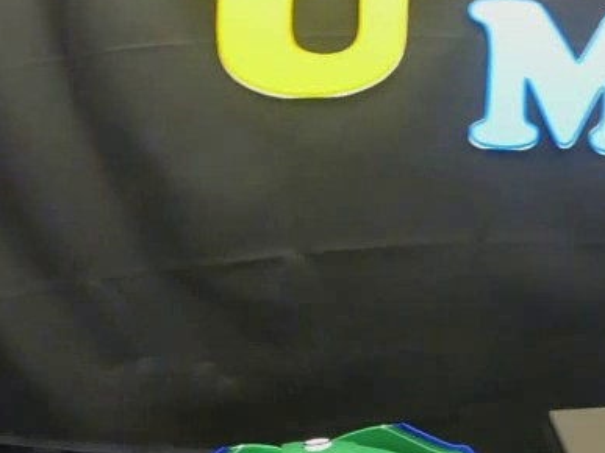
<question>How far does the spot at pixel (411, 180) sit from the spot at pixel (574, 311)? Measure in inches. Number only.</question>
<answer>15.5</answer>
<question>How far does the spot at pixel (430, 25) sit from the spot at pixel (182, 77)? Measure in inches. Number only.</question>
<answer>14.6</answer>
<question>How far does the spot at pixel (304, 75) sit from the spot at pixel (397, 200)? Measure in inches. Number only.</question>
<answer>10.2</answer>
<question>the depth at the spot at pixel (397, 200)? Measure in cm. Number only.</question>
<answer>76.8</answer>
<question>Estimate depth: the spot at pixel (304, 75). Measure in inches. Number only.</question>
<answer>28.5</answer>
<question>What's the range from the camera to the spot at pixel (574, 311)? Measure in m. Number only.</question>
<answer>0.792</answer>
